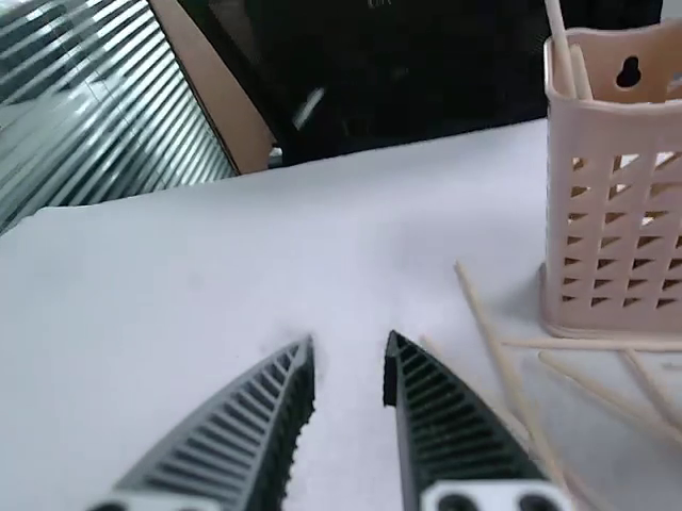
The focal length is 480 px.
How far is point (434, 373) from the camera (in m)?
0.115
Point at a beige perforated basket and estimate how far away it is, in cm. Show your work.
Pixel: (612, 274)
Endpoints: (612, 32), (612, 335)
Apparent size = 335 - 32 = 303 px
Physical size ~ 16.3 cm
Depth = focal length * physical size / apparent size = 480 * 16.3 / 303 = 25.8 cm
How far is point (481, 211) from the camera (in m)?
0.381
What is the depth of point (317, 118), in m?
0.736
